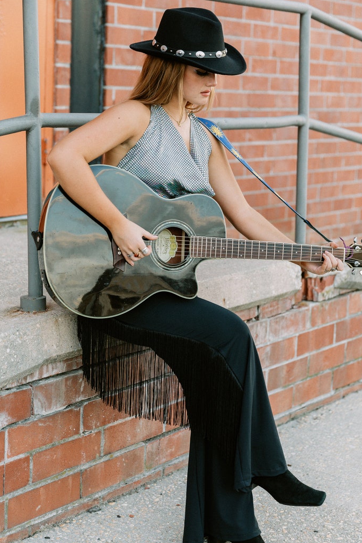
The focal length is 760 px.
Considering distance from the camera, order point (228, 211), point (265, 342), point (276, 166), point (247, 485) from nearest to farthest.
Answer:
point (247, 485) < point (228, 211) < point (265, 342) < point (276, 166)

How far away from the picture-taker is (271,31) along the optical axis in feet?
13.6

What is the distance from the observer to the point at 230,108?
13.1 ft

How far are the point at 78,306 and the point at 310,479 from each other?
124cm

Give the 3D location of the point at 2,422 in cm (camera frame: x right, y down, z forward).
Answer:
(-53, 45, 226)

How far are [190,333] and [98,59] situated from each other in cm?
176

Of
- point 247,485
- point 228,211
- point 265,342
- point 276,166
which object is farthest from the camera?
point 276,166

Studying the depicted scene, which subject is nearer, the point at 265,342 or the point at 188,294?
the point at 188,294

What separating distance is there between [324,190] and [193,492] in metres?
2.73

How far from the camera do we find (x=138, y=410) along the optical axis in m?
2.56

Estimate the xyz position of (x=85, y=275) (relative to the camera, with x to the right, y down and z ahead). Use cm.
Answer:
(-28, 1, 222)

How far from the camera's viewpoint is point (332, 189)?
4.71 m

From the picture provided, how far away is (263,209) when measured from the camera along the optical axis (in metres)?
4.30

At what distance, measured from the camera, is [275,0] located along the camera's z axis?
3030mm

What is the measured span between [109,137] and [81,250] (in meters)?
0.36

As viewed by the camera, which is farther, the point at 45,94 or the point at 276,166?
the point at 276,166

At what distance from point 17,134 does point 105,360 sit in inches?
63.1

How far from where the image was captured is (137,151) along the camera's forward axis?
239cm

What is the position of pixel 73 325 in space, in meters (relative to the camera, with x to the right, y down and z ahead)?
(-0.34, 0.17, 2.39)

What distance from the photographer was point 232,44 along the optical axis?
394 centimetres

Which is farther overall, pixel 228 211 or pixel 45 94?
pixel 45 94

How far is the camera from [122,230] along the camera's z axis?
220 centimetres

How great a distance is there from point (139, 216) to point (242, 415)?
0.67 m
